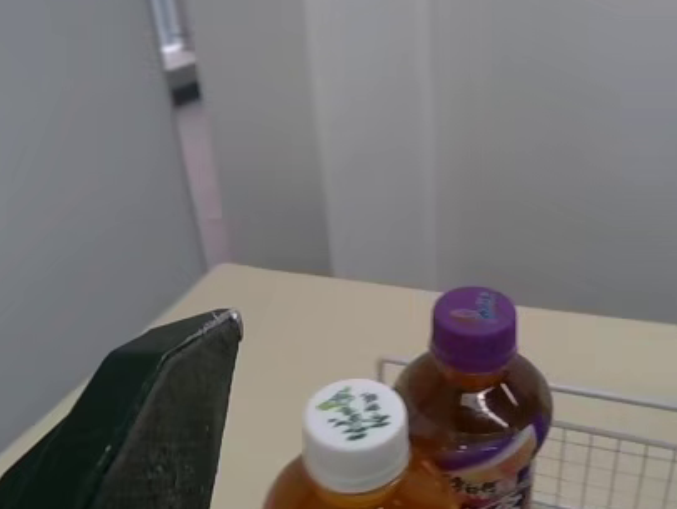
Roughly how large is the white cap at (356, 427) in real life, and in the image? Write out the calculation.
Physical span ≈ 3.3 cm
Edge pixels: (356, 379), (356, 493)
Span in pixels = 493 - 379 = 114 px
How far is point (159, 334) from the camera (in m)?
0.084
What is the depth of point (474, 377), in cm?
22.6
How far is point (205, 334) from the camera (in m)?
0.086
